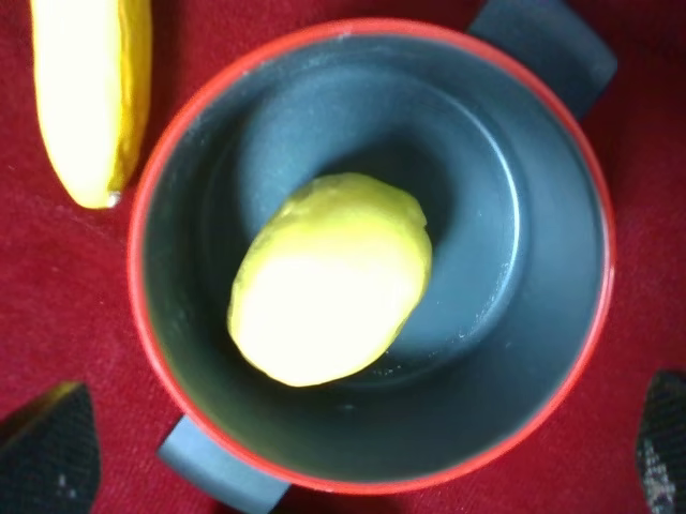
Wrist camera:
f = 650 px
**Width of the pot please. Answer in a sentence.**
The width of the pot is 14.8 centimeters.

